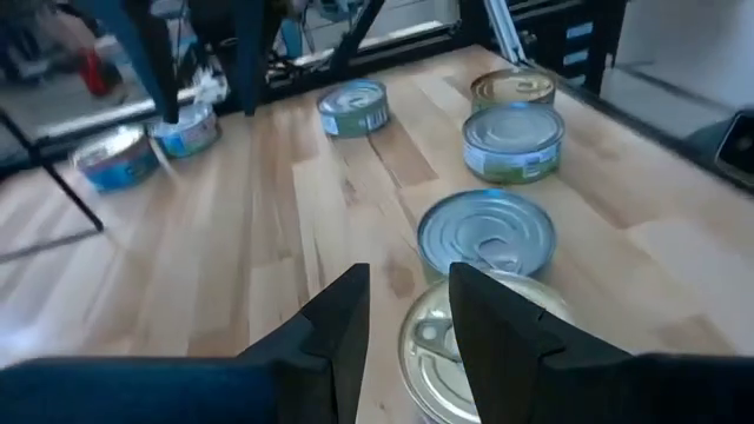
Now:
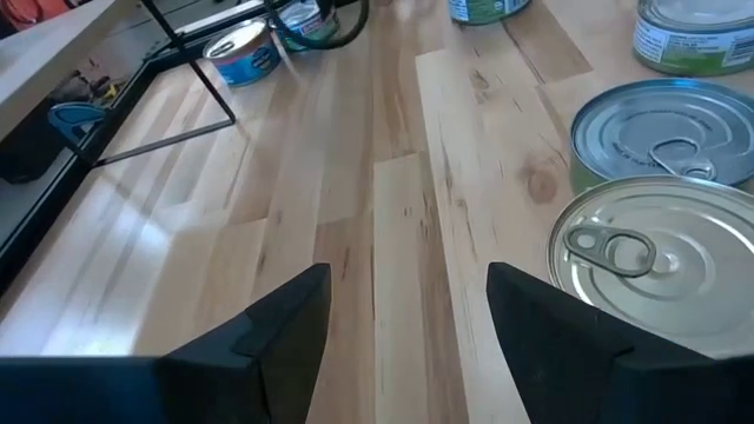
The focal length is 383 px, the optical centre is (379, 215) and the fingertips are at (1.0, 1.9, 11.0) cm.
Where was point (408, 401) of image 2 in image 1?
out of view
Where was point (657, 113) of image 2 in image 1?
[480, 217]
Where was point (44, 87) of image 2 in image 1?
out of view
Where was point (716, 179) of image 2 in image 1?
[521, 269]
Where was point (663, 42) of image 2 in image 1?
[482, 159]
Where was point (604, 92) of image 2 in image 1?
[441, 200]
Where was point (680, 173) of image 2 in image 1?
[497, 266]
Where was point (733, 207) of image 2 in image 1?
[528, 292]
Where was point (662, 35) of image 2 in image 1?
[481, 154]
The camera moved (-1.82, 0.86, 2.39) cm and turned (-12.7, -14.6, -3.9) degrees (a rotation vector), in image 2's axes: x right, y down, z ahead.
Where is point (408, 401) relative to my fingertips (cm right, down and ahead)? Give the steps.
Match in image 1: out of view, so can't triangulate
Estimated depth ≈ 18.2 cm
Right of the camera = (x - centre x) × depth / focal length = (408 - 379) × 18.2 / 383 = 1.4 cm
Down from the camera = (y - centre y) × depth / focal length = (401 - 215) × 18.2 / 383 = 8.8 cm
Offset = (right, down, depth) - fingertips = (1.4, 8.8, 18.2) - (1.0, 1.9, 11.0) = (0.4, 6.9, 7.2) cm
Would the fingertips close on that exact spot? no
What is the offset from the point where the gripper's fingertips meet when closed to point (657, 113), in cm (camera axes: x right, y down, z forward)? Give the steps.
Match in image 1: (480, 217)
Lens distortion: too large to triangulate
Estimated depth ≈ 20.4 cm
Right of the camera ≈ 15.1 cm
Down from the camera ≈ -5.5 cm
Offset = (right, down, depth) - fingertips = (15.1, -5.5, 20.4) - (1.0, 1.9, 11.0) = (14.1, -7.4, 9.4) cm
Would the fingertips close on that exact spot? no
